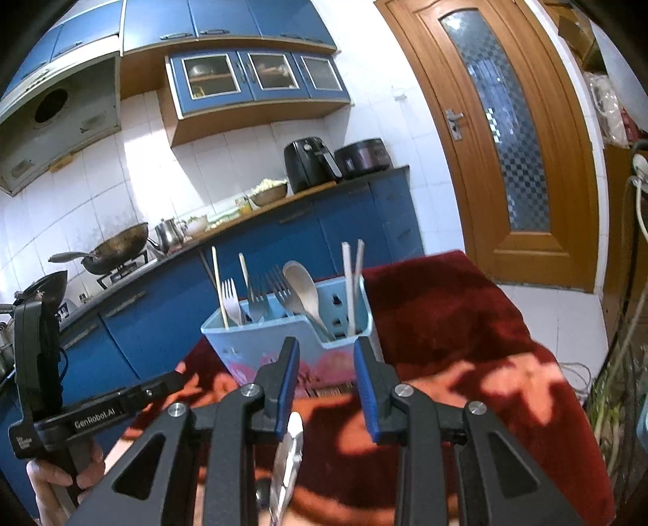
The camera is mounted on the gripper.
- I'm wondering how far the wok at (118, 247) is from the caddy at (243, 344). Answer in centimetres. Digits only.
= 72.5
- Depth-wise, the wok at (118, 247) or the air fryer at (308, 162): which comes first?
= wok
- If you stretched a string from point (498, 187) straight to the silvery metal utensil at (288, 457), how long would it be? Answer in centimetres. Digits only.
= 141.6
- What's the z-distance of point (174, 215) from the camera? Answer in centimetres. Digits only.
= 102.0
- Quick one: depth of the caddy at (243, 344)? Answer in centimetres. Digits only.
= 24.5
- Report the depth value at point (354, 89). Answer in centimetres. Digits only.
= 125.1
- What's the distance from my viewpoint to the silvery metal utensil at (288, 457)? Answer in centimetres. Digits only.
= 18.1
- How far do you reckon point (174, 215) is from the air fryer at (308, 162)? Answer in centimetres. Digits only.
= 71.4
